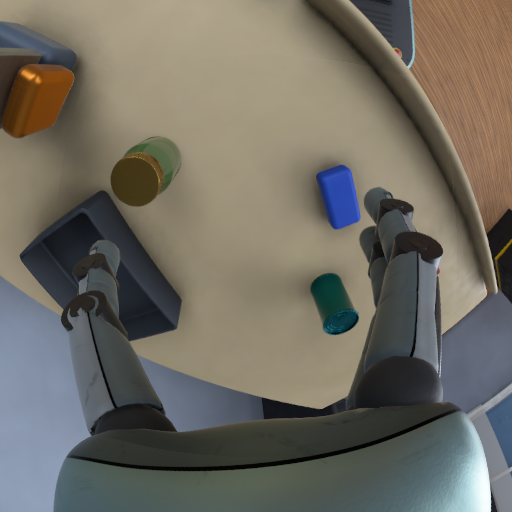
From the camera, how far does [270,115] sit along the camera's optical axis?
211 mm

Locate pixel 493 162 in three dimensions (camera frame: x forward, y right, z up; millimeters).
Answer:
(1068, 1535, 604)

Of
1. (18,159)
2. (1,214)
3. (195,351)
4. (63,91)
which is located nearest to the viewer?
(63,91)

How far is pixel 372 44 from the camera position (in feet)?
0.491

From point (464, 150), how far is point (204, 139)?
1566 millimetres

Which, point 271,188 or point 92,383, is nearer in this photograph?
point 92,383

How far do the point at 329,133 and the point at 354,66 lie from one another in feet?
0.247

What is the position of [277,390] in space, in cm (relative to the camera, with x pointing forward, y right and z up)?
(51.9, 4.8, -30.2)

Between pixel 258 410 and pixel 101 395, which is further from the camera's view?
pixel 258 410

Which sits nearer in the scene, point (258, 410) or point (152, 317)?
point (152, 317)

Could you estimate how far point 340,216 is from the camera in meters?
0.254

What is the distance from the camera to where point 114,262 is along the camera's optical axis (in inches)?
4.51

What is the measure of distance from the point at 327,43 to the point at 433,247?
0.217m

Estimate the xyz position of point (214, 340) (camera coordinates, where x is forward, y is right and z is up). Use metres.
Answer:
(0.390, -0.066, -0.135)

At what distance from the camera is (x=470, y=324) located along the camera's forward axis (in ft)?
6.297

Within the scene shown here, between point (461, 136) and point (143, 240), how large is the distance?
1.593 meters

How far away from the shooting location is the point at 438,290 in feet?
0.210

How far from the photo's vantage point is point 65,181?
0.222 metres

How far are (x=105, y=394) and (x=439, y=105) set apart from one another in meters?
1.509

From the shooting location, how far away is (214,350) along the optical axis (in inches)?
16.02

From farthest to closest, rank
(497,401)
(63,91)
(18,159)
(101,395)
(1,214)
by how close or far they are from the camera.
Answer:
(497,401), (1,214), (18,159), (63,91), (101,395)

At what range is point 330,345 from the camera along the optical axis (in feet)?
1.405

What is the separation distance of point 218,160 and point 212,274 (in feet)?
0.461
